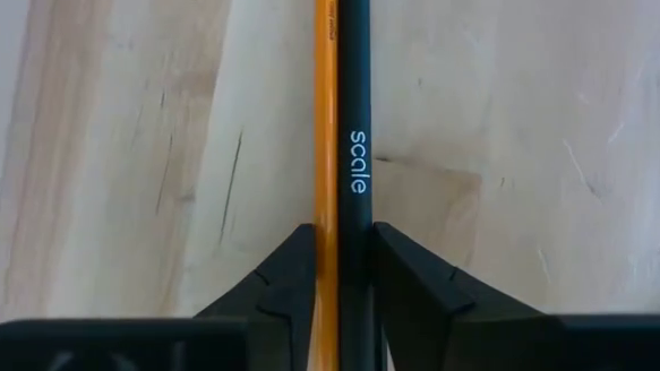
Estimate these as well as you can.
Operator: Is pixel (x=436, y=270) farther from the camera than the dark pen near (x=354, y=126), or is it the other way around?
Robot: dark pen near (x=354, y=126)
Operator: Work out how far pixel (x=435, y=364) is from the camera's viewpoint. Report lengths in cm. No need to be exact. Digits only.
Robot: 7
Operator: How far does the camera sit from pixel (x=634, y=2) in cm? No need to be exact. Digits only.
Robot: 11
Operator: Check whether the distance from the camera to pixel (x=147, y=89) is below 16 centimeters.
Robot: Yes
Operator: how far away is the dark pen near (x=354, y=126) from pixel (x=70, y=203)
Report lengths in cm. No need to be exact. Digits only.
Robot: 10
